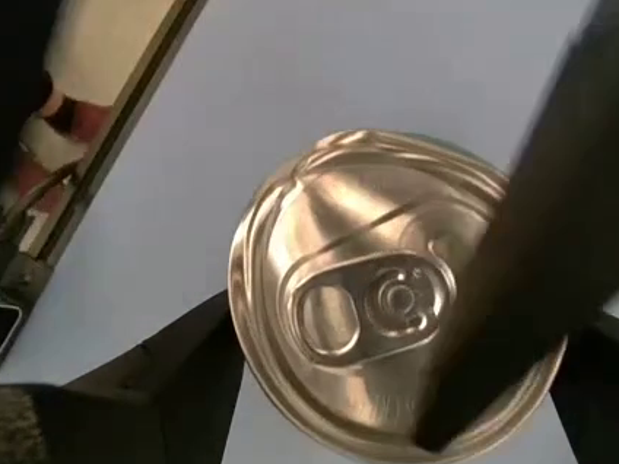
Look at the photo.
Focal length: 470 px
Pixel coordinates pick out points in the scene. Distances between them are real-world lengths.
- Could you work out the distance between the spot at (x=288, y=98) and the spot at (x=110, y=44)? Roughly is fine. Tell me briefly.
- Estimated: 11 centimetres.
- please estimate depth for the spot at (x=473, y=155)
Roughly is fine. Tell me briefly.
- About 23 centimetres.
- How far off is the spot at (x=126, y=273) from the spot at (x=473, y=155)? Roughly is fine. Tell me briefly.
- That's roughly 18 centimetres.
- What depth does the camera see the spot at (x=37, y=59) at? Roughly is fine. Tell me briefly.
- About 6 centimetres from the camera.
